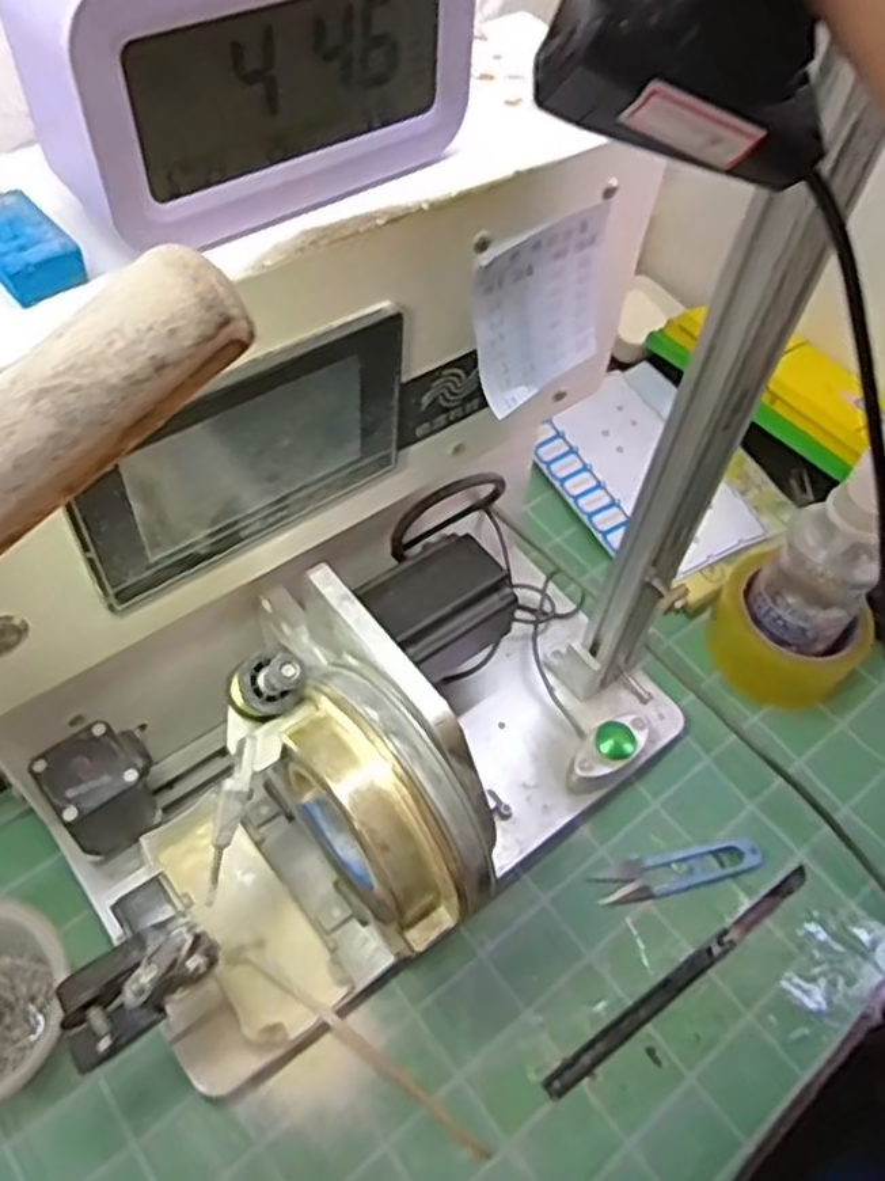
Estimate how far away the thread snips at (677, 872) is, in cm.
52.7
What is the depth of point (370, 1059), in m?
0.447
